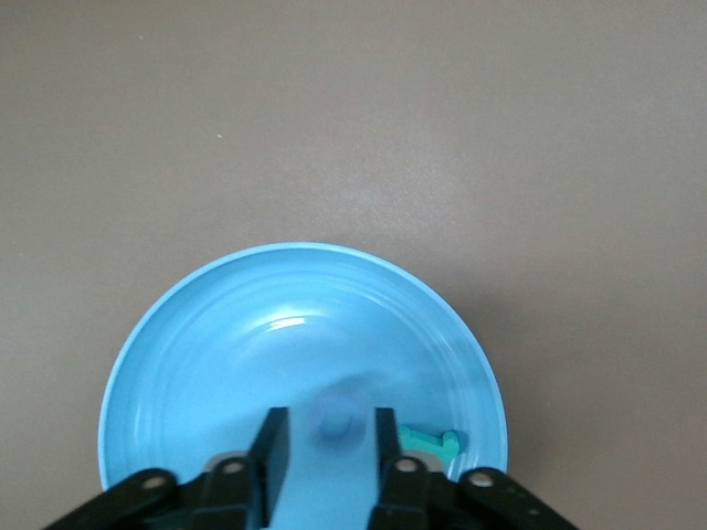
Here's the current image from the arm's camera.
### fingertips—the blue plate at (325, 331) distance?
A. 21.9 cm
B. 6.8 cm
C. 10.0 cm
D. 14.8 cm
B.

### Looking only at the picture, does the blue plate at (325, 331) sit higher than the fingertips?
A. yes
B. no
A.

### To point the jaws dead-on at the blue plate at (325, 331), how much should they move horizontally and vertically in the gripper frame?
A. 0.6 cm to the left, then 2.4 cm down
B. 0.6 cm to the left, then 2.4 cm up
B.

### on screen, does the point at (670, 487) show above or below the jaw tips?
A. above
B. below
B.

